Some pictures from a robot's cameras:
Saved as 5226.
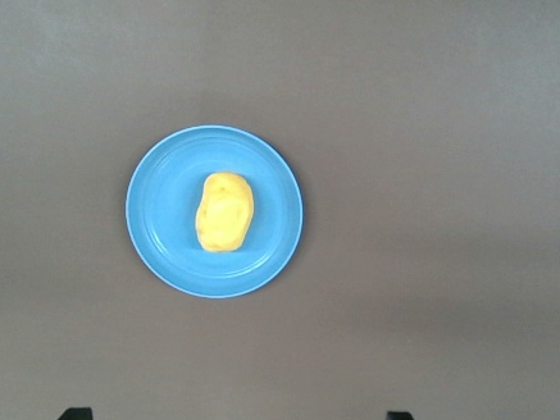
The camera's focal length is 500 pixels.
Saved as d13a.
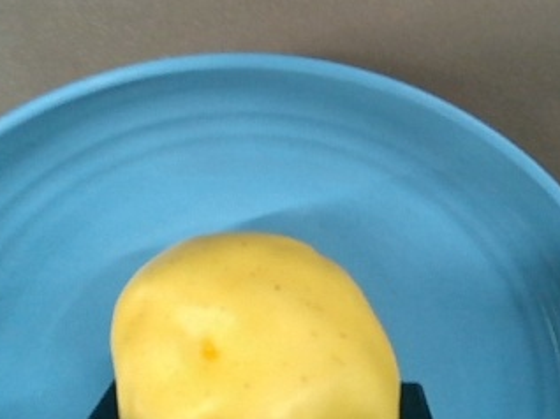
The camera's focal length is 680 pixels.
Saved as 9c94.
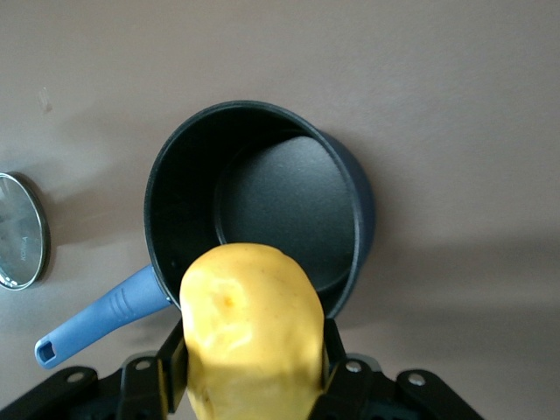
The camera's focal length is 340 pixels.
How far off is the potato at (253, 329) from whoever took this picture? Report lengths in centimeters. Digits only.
12.7
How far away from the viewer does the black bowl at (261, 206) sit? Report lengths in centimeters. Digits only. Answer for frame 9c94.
31.3
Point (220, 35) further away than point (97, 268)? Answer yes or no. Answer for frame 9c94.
no
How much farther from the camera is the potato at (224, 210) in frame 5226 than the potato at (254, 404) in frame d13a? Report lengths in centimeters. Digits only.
40.2
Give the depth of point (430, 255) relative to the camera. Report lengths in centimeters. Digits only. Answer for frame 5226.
59.0
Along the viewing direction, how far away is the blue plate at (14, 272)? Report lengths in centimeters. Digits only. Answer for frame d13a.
17.1
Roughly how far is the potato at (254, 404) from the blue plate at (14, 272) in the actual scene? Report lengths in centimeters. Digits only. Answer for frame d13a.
7.6
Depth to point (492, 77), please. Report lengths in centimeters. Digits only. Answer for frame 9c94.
23.3
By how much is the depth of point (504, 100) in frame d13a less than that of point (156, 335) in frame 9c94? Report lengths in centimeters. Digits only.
21.9
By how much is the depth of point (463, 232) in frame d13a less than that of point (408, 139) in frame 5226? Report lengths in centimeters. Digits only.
39.7
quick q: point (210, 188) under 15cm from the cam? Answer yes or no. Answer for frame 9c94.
no
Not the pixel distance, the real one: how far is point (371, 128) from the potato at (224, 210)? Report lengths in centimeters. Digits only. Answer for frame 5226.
18.8
